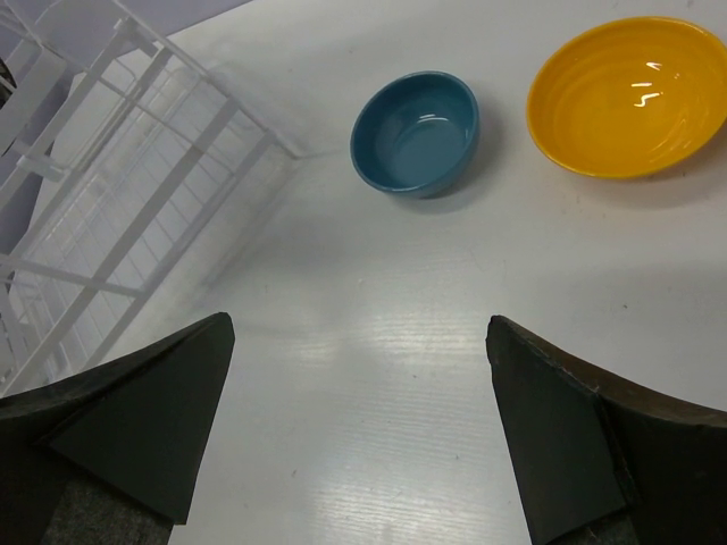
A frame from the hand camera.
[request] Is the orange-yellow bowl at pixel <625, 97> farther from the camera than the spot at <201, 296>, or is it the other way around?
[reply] the spot at <201, 296>
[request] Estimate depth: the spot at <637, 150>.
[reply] 32.4 centimetres
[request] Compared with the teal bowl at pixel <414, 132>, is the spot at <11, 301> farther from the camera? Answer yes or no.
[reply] yes
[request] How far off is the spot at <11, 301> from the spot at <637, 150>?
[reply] 75.5 centimetres
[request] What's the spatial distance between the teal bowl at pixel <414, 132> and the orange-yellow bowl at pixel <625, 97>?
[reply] 17.7 centimetres
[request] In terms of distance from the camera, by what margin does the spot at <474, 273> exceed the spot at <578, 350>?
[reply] 5.0 centimetres
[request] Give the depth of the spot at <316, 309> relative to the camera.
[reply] 42.6 centimetres
